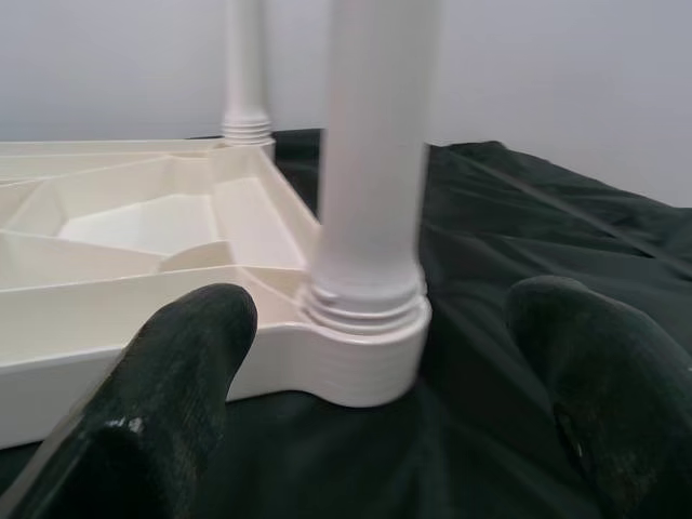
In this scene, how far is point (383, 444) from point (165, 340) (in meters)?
0.11

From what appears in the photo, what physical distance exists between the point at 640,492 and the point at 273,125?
1.599 feet

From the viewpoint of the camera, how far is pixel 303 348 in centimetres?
17.3

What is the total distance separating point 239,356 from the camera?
8.9cm

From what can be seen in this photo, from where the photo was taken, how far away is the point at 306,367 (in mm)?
175

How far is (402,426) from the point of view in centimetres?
16.3

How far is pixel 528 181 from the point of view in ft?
1.46

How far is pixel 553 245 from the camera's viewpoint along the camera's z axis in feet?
0.96

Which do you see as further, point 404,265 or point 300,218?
point 300,218

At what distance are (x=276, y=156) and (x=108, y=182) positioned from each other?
162 mm

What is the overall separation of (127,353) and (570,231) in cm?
32.3

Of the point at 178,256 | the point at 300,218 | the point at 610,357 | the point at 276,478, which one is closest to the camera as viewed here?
the point at 610,357

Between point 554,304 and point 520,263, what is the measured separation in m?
0.19

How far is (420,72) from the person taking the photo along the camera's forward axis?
5.85 inches

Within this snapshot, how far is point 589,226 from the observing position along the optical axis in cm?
33.7

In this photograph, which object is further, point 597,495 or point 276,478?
point 276,478

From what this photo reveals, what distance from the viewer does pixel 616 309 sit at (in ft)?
0.25

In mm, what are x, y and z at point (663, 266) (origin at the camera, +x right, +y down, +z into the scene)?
(203, 8, 279)

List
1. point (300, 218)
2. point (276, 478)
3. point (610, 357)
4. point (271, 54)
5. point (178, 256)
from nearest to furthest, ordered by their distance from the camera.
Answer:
1. point (610, 357)
2. point (276, 478)
3. point (178, 256)
4. point (300, 218)
5. point (271, 54)

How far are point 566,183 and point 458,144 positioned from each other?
0.15 meters

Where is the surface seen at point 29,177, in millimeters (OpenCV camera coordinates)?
(-266, -63, 360)

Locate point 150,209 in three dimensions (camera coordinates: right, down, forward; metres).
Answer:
(-0.164, -0.037, 0.360)
